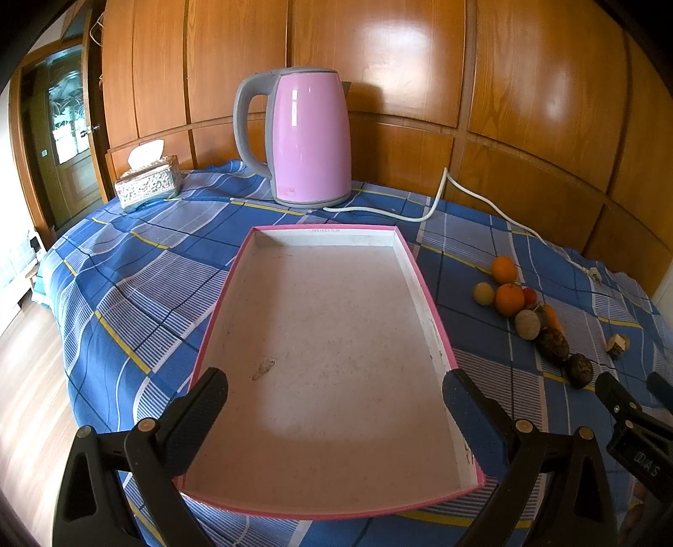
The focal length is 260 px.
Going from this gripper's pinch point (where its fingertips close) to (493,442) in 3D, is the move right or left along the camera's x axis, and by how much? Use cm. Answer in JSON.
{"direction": "right", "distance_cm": 4.9}

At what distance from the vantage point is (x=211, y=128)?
0.599m

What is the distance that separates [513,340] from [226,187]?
2.010 ft

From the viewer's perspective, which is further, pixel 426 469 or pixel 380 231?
pixel 380 231

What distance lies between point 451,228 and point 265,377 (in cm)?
37.1

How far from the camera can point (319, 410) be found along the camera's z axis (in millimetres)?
174

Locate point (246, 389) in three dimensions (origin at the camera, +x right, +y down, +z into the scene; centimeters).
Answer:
(-6.8, 7.5, 18.3)

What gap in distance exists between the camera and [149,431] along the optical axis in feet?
0.183

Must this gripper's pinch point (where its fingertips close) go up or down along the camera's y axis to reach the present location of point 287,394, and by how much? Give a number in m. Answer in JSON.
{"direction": "down", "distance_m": 0.042}

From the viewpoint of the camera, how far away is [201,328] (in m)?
0.228

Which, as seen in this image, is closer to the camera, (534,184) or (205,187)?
(534,184)

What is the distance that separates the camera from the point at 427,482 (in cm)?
13.0

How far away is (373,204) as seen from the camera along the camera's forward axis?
44.2 cm

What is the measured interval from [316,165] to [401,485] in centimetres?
41.3

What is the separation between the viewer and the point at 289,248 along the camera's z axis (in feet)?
1.071

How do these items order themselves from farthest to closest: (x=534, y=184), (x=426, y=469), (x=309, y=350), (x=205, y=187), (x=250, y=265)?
1. (x=205, y=187)
2. (x=534, y=184)
3. (x=250, y=265)
4. (x=309, y=350)
5. (x=426, y=469)

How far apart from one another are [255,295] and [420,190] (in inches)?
17.00

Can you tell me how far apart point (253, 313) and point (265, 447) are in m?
0.130

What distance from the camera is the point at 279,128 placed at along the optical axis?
335 mm

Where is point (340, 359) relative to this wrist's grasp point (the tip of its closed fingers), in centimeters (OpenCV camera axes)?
(0.5, 2.0, 7.7)

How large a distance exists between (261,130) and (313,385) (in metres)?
0.640

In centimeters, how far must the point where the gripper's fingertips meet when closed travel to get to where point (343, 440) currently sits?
7.2

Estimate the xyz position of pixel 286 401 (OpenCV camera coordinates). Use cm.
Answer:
(-3.5, 8.0, 17.8)

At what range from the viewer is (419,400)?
7.03 inches

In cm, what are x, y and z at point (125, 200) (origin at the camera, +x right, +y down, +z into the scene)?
(-53.2, -23.6, 46.9)

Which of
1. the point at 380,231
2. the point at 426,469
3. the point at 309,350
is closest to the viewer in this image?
the point at 426,469

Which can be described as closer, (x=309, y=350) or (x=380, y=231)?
(x=309, y=350)
